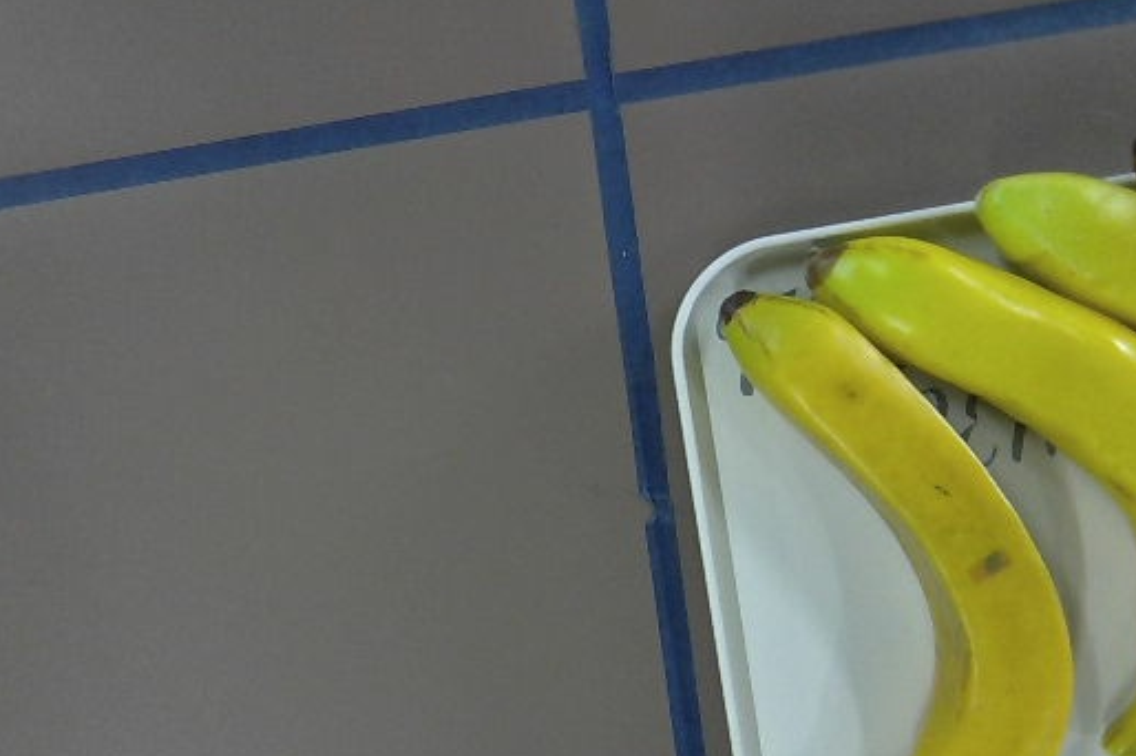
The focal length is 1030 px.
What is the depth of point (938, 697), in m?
0.335
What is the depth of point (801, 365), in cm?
30.2
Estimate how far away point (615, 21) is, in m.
0.328
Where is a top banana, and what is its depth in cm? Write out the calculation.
Pixel: (1070, 231)
Endpoints: (1051, 285), (1101, 179)
Span in pixels = √((1101 − 1051)² + (285 − 179)²) = 117 px
Actual span ≈ 3.2 cm
Depth = focal length × actual span ÷ span in pixels = 1030 × 3.2 ÷ 117 = 28.2 cm
